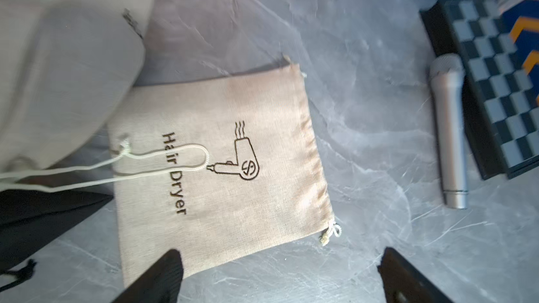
If the image is split into two equal columns numbered 0 and 1 from the left, which holds the grey microphone, column 0 or column 1?
Answer: column 1
Which vertical edge of the picture, left or right, is furthest from the grey microphone?
Answer: left
